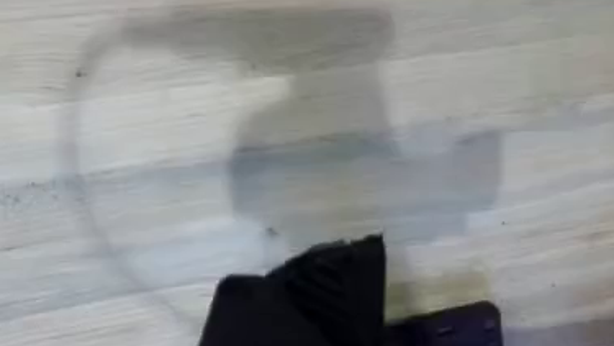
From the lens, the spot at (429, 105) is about 17.0 inches away.
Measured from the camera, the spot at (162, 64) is 16.3 inches away.
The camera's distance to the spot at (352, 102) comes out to 16.8 inches.
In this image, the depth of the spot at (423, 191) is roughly 17.4 inches.
